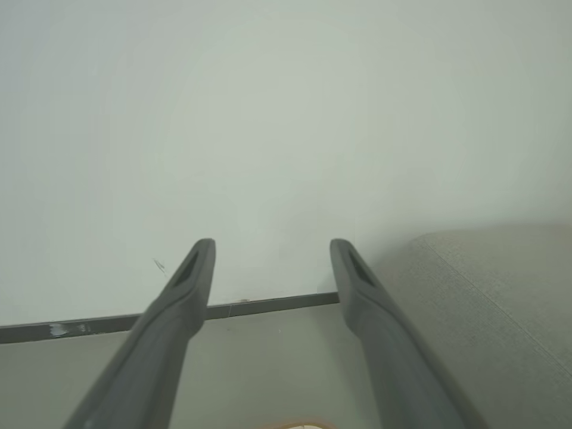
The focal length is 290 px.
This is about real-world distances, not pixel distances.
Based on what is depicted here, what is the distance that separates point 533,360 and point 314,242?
41.5cm

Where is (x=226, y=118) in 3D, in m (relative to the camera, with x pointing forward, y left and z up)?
(0.445, 0.092, 0.149)

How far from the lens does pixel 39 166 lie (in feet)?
1.286

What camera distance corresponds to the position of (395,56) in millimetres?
477

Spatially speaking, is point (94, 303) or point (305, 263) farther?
point (305, 263)

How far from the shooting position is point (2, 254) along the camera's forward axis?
44.3 centimetres

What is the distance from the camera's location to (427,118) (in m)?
0.573

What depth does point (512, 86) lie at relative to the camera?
597 millimetres

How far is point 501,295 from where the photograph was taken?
477mm

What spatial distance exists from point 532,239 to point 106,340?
0.949m

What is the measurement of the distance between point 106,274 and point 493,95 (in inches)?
33.12

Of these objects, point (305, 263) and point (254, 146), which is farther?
point (305, 263)

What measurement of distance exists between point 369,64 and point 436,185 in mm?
365

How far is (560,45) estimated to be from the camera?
572 millimetres

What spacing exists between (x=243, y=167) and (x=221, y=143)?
0.194ft

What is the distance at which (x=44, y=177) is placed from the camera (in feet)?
1.323

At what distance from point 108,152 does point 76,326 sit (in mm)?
392

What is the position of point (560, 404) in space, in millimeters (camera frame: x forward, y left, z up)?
(374, -360, -250)

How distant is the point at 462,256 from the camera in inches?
21.60

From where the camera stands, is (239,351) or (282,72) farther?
(239,351)

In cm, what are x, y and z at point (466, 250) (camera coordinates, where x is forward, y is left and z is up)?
(55.8, -33.9, -6.8)
